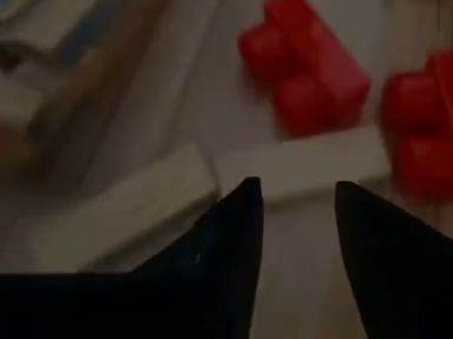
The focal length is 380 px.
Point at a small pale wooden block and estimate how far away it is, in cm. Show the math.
Position in the image: (299, 168)
Endpoints: (221, 185), (383, 150)
Span in the image = √((383 − 221)² + (185 − 150)²) = 166 px
True span ≈ 7.8 cm
Depth = focal length × true span ÷ span in the image = 380 × 7.8 ÷ 166 = 17.9 cm
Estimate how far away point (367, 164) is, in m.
0.18
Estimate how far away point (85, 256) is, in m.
0.16
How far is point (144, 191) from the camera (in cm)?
17.1
